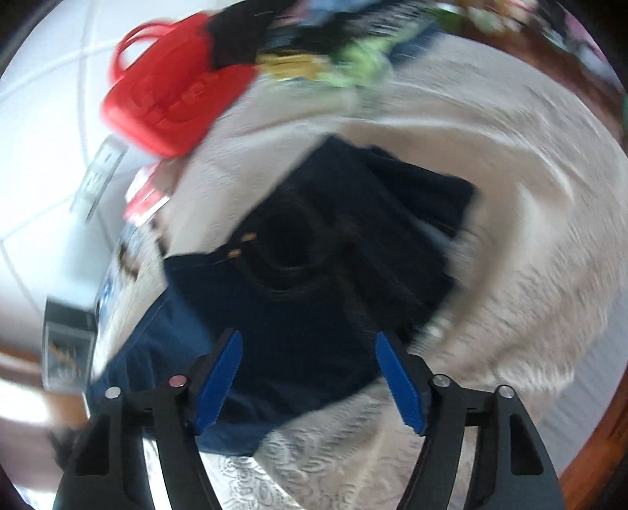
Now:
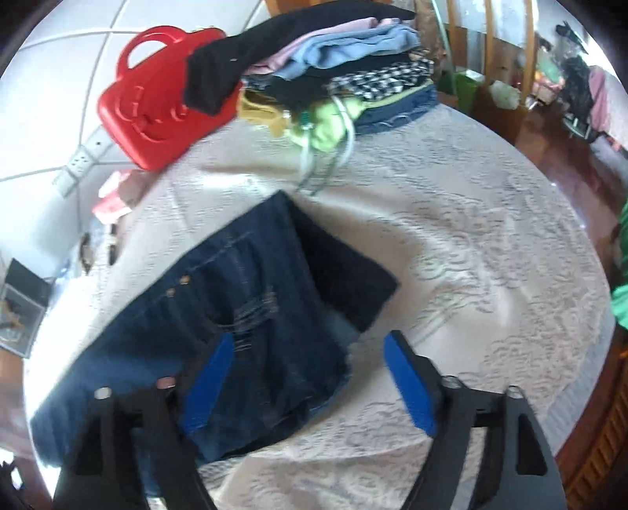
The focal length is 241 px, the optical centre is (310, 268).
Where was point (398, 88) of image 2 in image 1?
[404, 22]
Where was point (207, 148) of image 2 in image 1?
[236, 117]
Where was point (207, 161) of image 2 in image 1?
[241, 128]
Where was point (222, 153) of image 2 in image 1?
[254, 116]
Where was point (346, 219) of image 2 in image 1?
[414, 134]
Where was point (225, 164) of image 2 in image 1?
[263, 123]
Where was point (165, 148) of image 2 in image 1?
[188, 130]
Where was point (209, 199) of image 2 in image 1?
[261, 155]
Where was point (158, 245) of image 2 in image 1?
[217, 214]
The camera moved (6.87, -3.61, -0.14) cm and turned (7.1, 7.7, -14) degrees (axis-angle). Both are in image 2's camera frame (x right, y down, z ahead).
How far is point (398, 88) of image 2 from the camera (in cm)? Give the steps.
Same point in image 1: (404, 22)
Lens distortion: too large to triangulate
Depth by eye ≈ 24.6 cm
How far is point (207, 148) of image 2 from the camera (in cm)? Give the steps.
Same point in image 1: (236, 117)
Lens distortion: too large to triangulate
Depth by eye ≈ 38.8 cm
